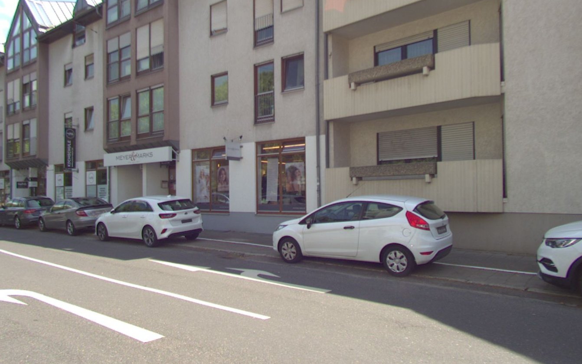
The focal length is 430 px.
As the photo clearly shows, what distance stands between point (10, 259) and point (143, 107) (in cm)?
1015

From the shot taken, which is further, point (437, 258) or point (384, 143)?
point (384, 143)

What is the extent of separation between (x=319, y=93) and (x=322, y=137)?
4.57 ft

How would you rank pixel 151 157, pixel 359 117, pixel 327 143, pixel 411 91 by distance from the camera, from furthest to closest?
1. pixel 151 157
2. pixel 327 143
3. pixel 359 117
4. pixel 411 91

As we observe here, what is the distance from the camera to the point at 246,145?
52.8ft

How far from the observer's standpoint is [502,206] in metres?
10.8

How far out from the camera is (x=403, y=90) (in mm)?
12164

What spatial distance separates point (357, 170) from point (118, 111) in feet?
43.3

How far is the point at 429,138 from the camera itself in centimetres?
1317

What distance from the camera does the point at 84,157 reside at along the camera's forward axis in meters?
22.6

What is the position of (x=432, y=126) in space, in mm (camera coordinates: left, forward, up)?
(-4099, 13077, 1581)

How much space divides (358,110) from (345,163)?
2004 mm

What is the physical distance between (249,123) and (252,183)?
2160 mm

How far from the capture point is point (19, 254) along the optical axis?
1144 centimetres

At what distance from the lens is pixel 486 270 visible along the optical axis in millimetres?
9042

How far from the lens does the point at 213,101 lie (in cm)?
1726

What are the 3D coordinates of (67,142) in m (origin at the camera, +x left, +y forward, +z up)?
(12.16, 22.49, 2.11)

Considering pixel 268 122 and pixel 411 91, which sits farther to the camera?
pixel 268 122

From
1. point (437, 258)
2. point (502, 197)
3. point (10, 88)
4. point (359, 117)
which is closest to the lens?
point (437, 258)

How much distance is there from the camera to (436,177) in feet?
37.9

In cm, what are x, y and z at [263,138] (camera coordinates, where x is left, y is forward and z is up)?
(102, 1563, 155)

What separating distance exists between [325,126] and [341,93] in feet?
4.05

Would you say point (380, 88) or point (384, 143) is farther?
point (384, 143)
